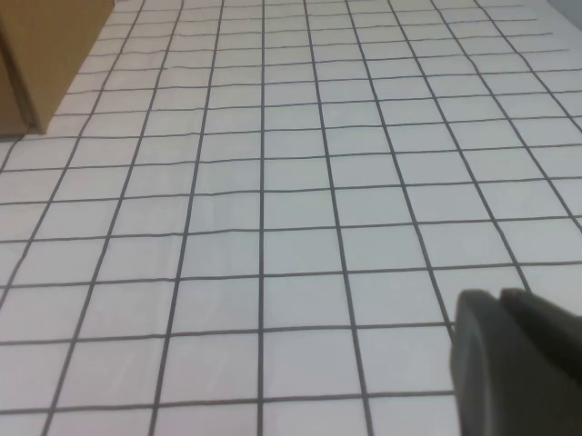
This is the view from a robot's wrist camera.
[INFO] camera depth of the point at (x=544, y=120): 44.3 centimeters
[INFO] farther target (the point at (x=115, y=351), the point at (x=123, y=114)): the point at (x=123, y=114)
[INFO] measured depth of the point at (x=387, y=173): 39.1 centimeters
[INFO] camera-to-point at (x=64, y=348) distance: 28.3 centimeters
[INFO] point-to-point distance the point at (x=64, y=348)–the point at (x=123, y=114): 23.8 centimeters
[INFO] estimated depth of the point at (x=327, y=21): 60.3 centimeters
[INFO] sensor-to-point at (x=320, y=91) distance: 48.5 centimeters
